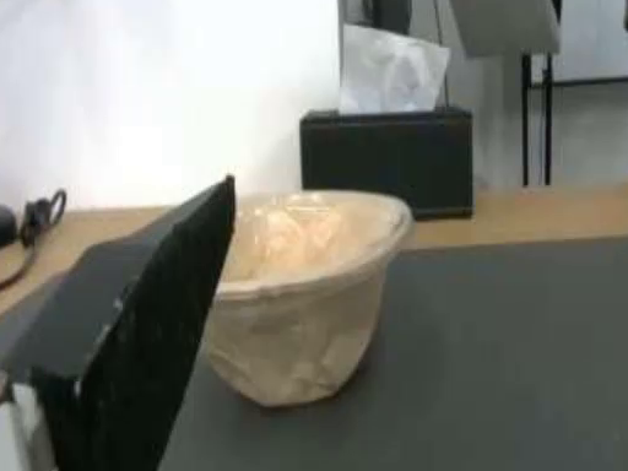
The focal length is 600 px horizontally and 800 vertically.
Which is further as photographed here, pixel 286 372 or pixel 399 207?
pixel 399 207

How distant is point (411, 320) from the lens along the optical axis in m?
0.443

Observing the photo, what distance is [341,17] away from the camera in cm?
85.9

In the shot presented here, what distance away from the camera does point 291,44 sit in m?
0.842

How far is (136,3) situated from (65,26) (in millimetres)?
99

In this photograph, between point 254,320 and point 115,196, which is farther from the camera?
point 115,196

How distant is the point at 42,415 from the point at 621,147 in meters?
3.127

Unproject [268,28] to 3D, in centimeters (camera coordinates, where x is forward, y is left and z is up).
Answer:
(84.1, 6.0, 21.5)

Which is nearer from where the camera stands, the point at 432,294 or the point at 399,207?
the point at 399,207

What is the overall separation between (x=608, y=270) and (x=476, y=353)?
18.3 cm

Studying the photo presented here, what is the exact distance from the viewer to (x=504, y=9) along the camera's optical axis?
1833mm

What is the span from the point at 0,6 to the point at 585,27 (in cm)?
254.1

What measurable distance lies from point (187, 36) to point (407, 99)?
0.326 m

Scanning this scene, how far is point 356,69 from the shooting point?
0.723m

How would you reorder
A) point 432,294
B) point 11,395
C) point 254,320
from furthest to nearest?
point 432,294, point 254,320, point 11,395

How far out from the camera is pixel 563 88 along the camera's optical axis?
8.948 ft

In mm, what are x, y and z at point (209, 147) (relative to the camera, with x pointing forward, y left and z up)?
(873, 143, 94)

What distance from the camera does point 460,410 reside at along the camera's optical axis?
332 millimetres

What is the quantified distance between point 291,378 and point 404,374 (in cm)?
8.4

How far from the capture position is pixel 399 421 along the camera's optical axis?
32.9 centimetres

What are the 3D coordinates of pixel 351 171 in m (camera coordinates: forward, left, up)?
(0.693, -0.045, 0.057)

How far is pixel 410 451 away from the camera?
30.4 cm

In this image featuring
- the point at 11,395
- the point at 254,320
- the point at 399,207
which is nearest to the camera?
the point at 11,395
